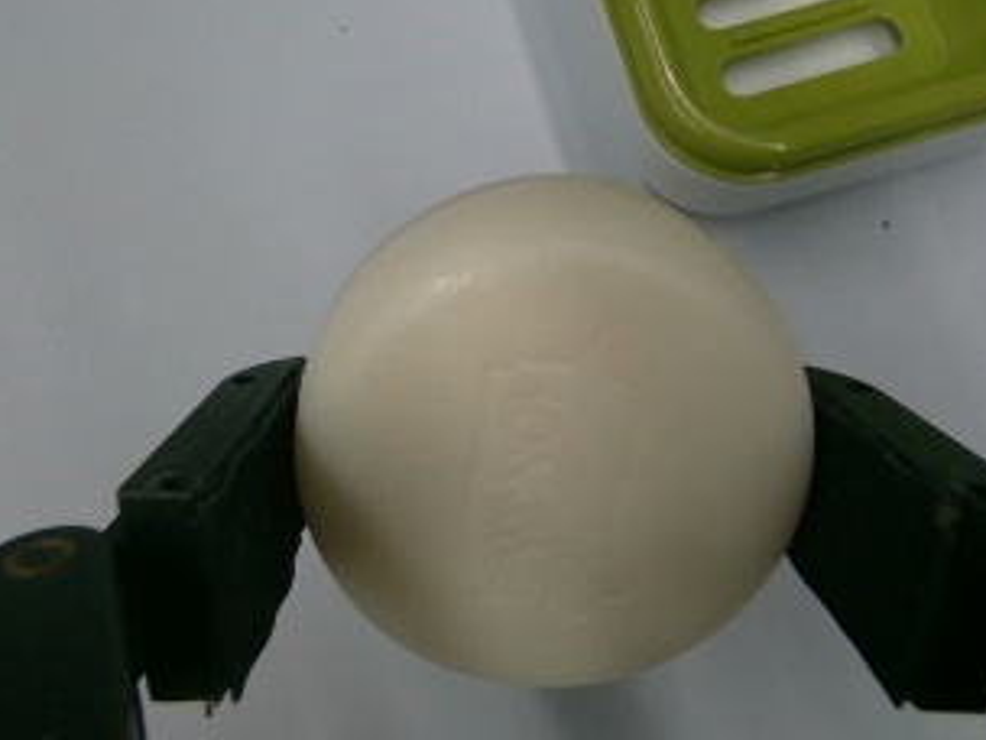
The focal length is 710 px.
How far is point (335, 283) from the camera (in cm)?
16.6
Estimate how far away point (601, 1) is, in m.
0.146
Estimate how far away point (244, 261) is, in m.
0.168
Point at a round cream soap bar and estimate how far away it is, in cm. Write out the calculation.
Position in the image: (553, 446)
Opposite edges: (370, 258), (728, 616)
Span in the image = √((728 - 370)² + (616 - 258)²) = 506 px
True span ≈ 5.8 cm
Depth = focal length × true span / span in the image = 710 × 5.8 / 506 = 8.1 cm
